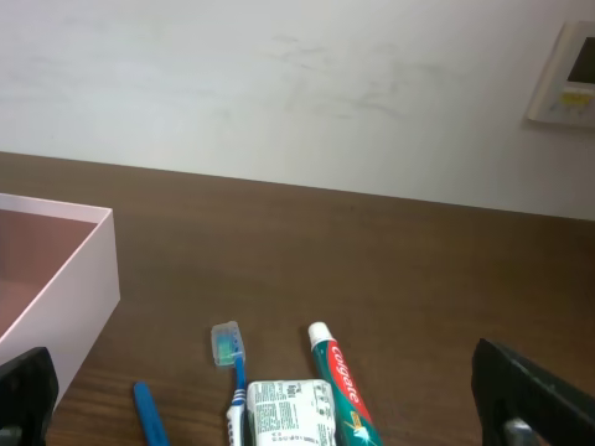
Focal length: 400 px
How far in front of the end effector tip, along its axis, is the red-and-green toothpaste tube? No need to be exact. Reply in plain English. For the fingertips to be even with the red-and-green toothpaste tube, the arm must advance 105mm.
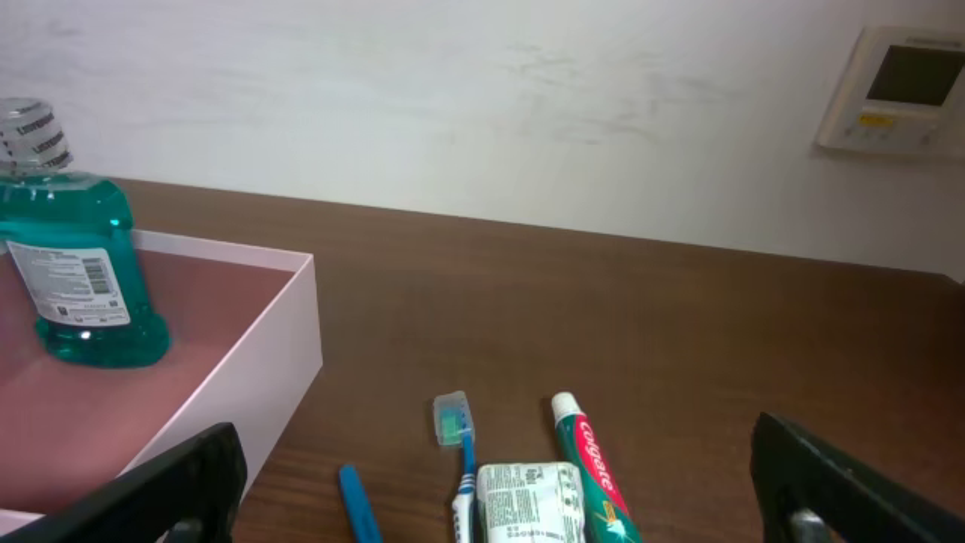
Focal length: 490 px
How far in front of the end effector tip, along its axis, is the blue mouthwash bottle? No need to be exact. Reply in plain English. For the fingertips to be even with the blue mouthwash bottle, the arm must advance 191mm.
